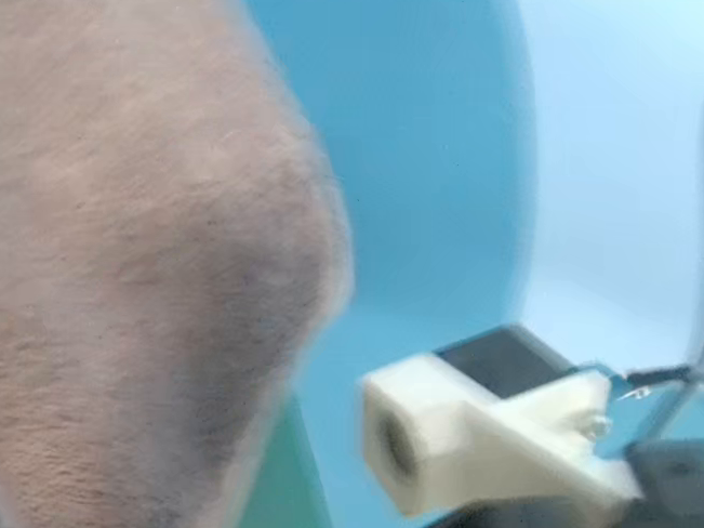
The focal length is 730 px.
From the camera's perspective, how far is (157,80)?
18.5cm

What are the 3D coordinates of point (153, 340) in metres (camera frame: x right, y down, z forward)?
(-0.049, 0.017, 0.176)

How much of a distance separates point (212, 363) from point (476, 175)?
0.149 metres

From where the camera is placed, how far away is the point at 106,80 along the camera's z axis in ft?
0.564

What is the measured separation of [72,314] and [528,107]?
19.8 cm

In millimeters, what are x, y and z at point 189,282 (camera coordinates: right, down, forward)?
(-41, 4, 186)

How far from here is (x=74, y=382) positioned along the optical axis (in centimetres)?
15.2

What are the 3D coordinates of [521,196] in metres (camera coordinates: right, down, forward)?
(0.055, -0.020, 0.306)

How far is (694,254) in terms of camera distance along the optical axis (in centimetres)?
29.9

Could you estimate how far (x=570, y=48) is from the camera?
0.983ft

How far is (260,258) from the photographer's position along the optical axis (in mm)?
202

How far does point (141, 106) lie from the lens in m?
0.179

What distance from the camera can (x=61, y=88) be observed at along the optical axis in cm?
16.1

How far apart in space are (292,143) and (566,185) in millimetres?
122

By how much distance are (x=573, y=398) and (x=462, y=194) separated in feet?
0.417

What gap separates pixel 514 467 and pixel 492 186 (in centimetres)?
14.3

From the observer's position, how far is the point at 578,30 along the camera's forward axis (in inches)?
11.76
